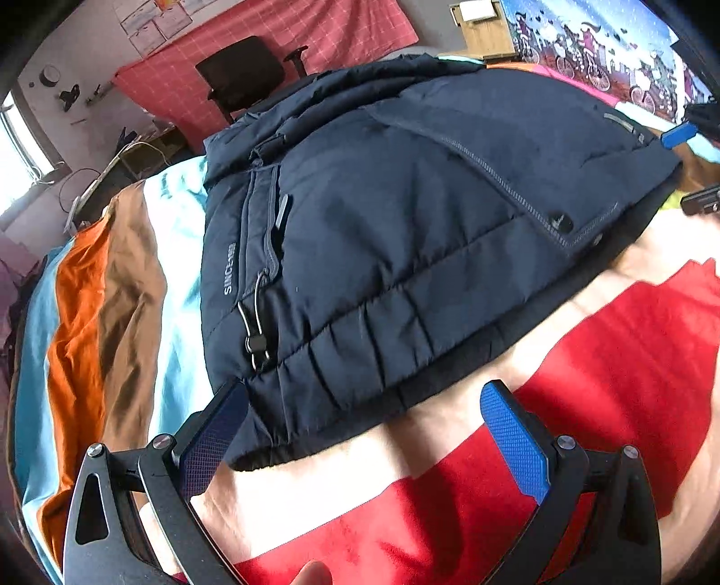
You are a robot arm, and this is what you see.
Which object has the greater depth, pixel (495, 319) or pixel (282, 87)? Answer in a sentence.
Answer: That's pixel (282, 87).
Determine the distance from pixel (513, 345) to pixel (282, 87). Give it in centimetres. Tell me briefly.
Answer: 190.9 cm
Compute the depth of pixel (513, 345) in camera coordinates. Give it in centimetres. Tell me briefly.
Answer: Depth: 11.5 cm.
